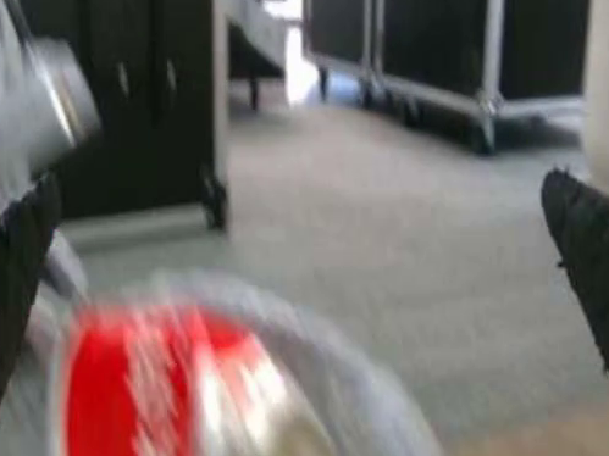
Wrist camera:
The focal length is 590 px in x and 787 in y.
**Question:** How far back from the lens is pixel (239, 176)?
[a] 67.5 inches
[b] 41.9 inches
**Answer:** a

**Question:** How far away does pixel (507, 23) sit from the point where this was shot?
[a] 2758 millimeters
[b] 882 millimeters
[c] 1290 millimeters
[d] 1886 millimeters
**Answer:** d

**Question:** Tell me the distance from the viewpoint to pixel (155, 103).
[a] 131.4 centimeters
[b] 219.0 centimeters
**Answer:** a

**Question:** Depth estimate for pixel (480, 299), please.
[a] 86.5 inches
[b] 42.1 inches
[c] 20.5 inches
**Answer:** b

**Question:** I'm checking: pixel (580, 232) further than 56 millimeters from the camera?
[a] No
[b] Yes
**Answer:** b

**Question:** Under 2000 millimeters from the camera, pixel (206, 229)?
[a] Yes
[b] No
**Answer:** a

